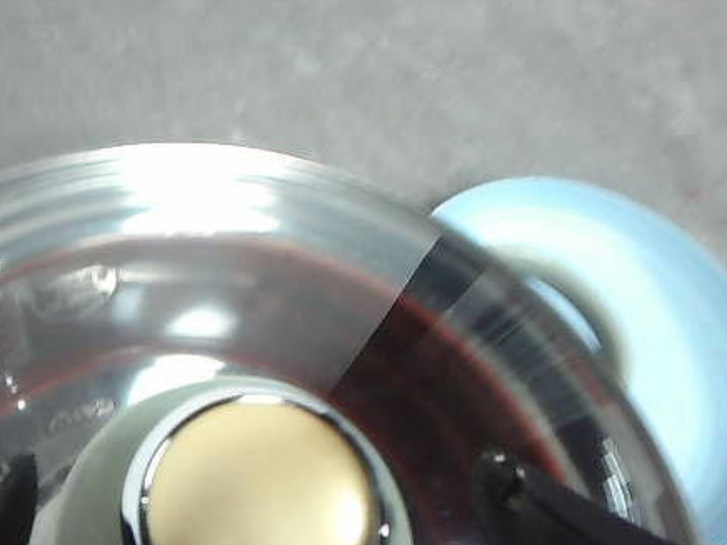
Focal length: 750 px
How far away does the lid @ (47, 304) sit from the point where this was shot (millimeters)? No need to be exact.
Depth: 225 millimeters.
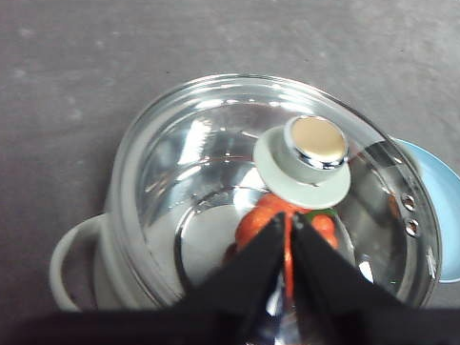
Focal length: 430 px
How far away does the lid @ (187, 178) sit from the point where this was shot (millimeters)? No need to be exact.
Depth: 368 millimeters.
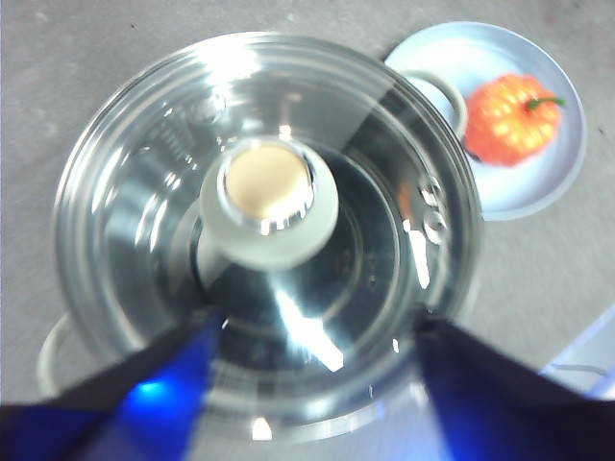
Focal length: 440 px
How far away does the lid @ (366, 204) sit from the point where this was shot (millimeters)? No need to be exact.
Depth: 305 millimeters.
